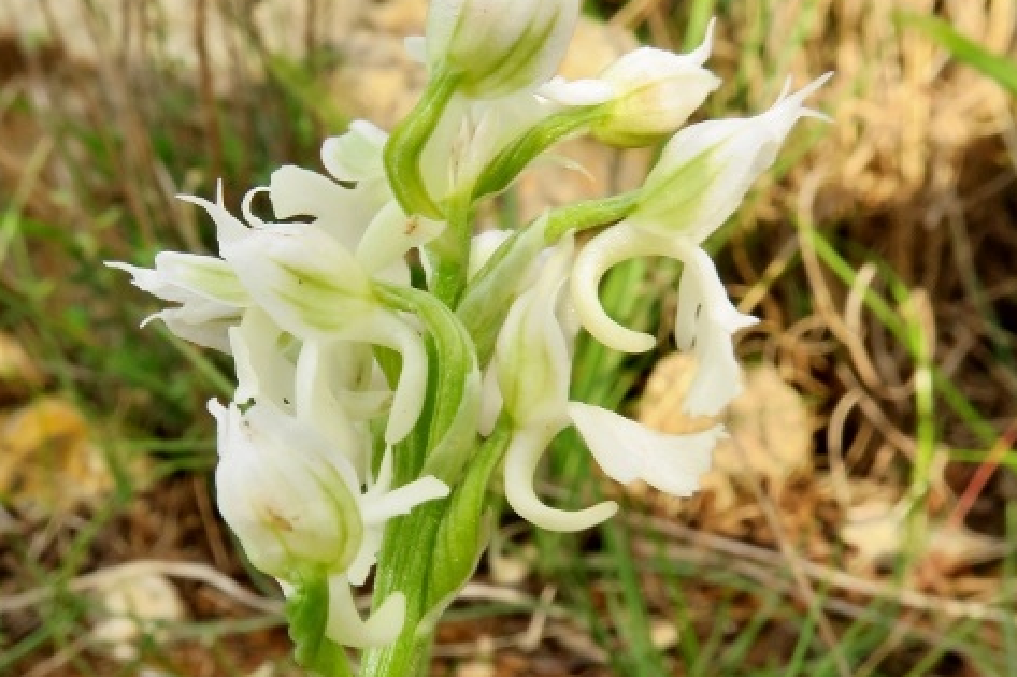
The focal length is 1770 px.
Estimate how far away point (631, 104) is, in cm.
18.0
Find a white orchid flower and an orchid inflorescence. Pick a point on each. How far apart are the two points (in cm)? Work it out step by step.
White orchid flower: at (682, 231), depth ≈ 18.1 cm
Orchid inflorescence: at (450, 304), depth ≈ 18.4 cm
Offset across the image ≈ 2.5 cm
Depth offset = 18.4 - 18.1 = 0.3 cm
Straight-line distance = √(offset across the image² + depth offset²) = √(2.5² + 0.3²) = 2.5 cm
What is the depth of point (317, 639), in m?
0.173
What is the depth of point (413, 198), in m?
0.179
